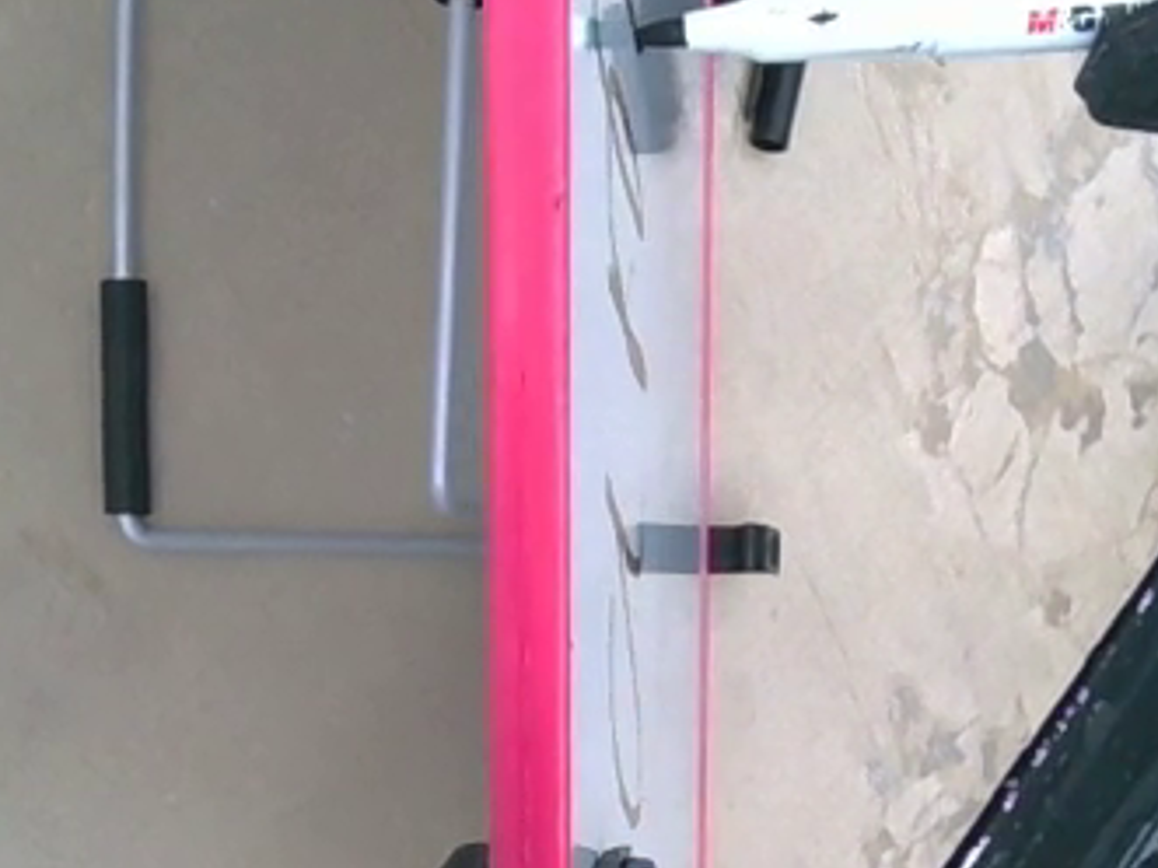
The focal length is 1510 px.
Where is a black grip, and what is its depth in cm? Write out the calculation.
Location: (131, 358)
Edges: (123, 277), (129, 512)
Span in pixels = √((129 - 123)² + (512 - 277)²) = 235 px
True span ≈ 5.2 cm
Distance from the camera = focal length · true span / span in pixels = 1510 · 5.2 / 235 = 33.4 cm
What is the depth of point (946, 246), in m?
0.469
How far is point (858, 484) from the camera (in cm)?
45.9
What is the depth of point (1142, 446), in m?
0.523
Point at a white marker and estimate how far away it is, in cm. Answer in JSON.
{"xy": [1016, 8], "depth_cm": 17.3}
